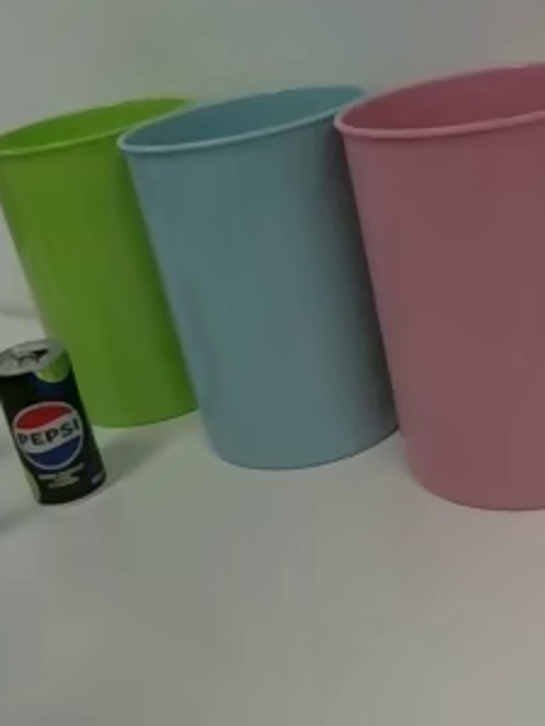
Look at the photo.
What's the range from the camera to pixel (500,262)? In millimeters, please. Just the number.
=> 446
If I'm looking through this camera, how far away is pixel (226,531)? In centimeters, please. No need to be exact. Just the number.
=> 56
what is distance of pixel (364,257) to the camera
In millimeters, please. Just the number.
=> 559
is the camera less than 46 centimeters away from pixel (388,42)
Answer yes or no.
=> no
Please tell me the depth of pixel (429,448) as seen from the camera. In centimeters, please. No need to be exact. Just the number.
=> 53
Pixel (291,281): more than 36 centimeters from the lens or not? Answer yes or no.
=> yes
